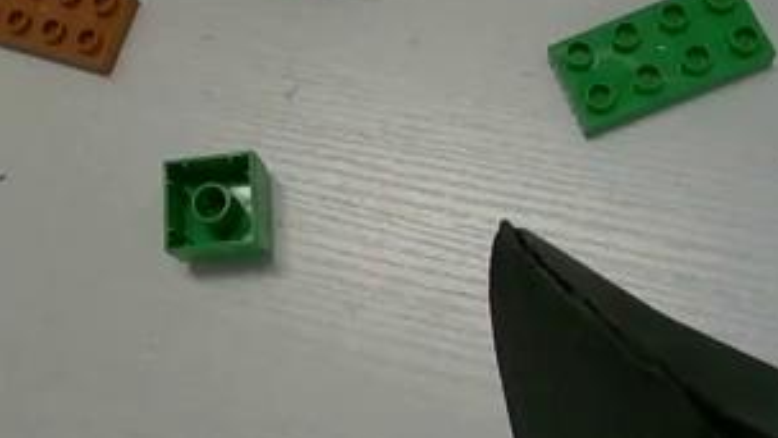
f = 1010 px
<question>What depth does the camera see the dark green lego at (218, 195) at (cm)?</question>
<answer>That's 33.6 centimeters.</answer>
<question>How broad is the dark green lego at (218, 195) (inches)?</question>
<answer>Something like 1.4 inches.</answer>
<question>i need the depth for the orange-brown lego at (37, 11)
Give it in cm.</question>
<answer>Looks like 38.6 centimeters.</answer>
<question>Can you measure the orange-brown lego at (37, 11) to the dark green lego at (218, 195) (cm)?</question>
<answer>Best guess: 11.1 centimeters.</answer>
